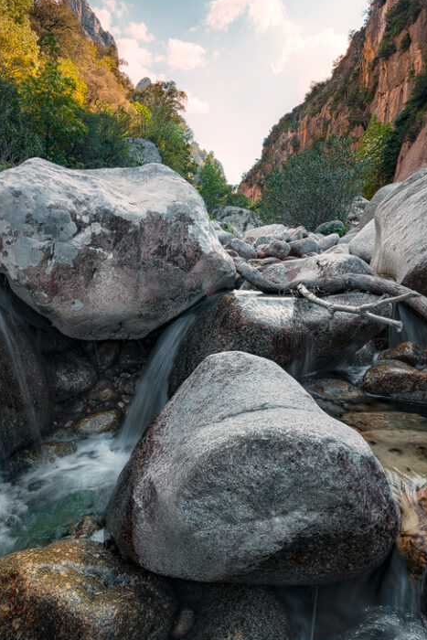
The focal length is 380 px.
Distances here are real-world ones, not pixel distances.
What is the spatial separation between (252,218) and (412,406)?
31.9 metres

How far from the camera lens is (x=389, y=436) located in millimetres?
4044

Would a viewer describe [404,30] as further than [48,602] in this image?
Yes

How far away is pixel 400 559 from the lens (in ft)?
8.56

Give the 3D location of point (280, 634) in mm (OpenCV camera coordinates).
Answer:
(438, 2095, 2390)

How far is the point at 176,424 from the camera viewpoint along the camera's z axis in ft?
10.0

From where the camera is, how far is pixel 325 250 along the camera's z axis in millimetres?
12595

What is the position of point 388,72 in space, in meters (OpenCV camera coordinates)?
(13.91, -19.69, 34.20)

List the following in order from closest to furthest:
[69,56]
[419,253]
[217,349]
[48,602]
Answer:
[48,602], [217,349], [419,253], [69,56]

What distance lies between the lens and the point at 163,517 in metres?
2.48

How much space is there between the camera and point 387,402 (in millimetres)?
5134

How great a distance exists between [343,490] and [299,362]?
10.4ft

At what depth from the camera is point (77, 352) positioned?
5.25 m

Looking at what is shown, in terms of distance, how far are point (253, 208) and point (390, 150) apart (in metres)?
22.1

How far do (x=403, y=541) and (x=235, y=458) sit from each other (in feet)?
4.65

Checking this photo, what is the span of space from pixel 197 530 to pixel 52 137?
1365cm

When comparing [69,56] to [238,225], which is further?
[238,225]

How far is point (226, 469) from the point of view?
7.64ft

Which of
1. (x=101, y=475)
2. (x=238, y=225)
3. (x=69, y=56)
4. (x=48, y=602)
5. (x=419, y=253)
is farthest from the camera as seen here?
(x=238, y=225)

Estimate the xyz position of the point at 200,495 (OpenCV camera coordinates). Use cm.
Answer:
(-9, 112, 234)

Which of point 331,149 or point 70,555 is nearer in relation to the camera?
point 70,555

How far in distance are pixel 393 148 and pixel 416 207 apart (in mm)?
15692

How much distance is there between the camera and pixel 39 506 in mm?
3690
